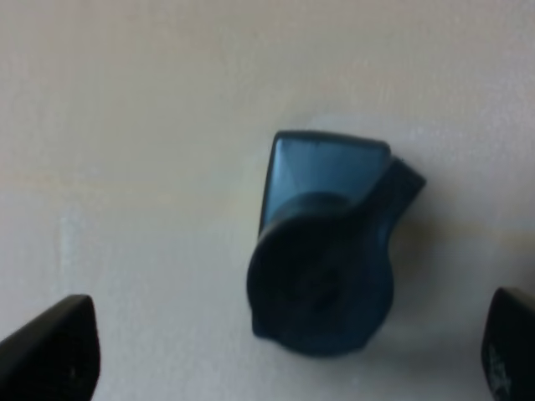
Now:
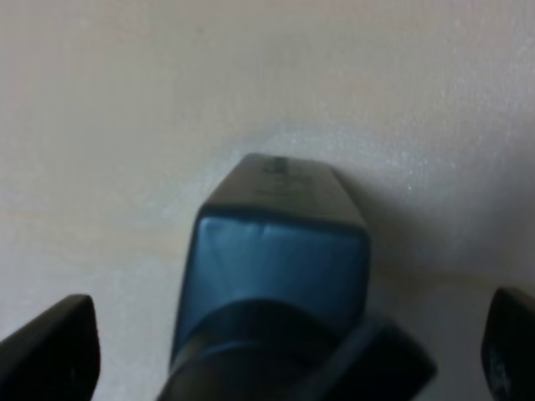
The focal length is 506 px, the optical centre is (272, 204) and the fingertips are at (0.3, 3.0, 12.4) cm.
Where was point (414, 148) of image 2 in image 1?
[427, 124]
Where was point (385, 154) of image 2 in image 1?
[404, 130]
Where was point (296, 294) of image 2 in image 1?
[342, 187]
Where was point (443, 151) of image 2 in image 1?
[451, 124]
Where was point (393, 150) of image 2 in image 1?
[411, 126]
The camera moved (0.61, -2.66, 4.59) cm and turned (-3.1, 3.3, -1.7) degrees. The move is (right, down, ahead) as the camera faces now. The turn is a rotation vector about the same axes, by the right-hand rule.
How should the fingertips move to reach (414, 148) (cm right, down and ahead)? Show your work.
In image 1: (427, 124)
Lens distortion: small
With the camera's turn undone = (427, 124) rotated by (3.1, -3.3, 1.7) degrees = (400, 101)
Disparity in y = 101 − 148 = -47 px
Pixels from centre = 101 − 204 = -103 px
Depth = (focal length × move down − pixels from centre × move ahead) ÷ disparity = (506 × (-2.66) − (-103) × 4.59) ÷ (-47) = (-1345.96 − (-472.77)) ÷ (-47) = -873.19 ÷ (-47) = 18.6 cm
Right of the camera = (x − centre x) × depth ÷ focal length = (414 − 272) × 18.6 ÷ 506 = 5.2 cm
Down from the camera = (y − centre y) × depth ÷ focal length = (148 − 204) × 18.6 ÷ 506 = -2.1 cm
Offset = (right, down, depth) − fingertips = (5.2, -2.1, 18.6) − (0.3, 3.0, 12.4) = (4.9, -5.1, 6.2) cm
Is that point where the fingertips would close? no
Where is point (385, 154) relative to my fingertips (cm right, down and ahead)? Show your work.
In image 1: (404, 130)
Lens distortion: small
With the camera's turn undone = (404, 130) rotated by (3.1, -3.3, 1.7) degrees = (377, 106)
Disparity in y = 106 − 154 = -48 px
Pixels from centre = 106 − 204 = -98 px
Depth = (focal length × move down − pixels from centre × move ahead) ÷ disparity = (506 × (-2.66) − (-98) × 4.59) ÷ (-48) = (-1345.96 − (-449.82)) ÷ (-48) = -896.14 ÷ (-48) = 18.7 cm
Right of the camera = (x − centre x) × depth ÷ focal length = (385 − 272) × 18.7 ÷ 506 = 4.2 cm
Down from the camera = (y − centre y) × depth ÷ focal length = (154 − 204) × 18.7 ÷ 506 = -1.8 cm
Offset = (right, down, depth) − fingertips = (4.2, -1.8, 18.7) − (0.3, 3.0, 12.4) = (3.9, -4.8, 6.3) cm
Is that point where the fingertips would close? no
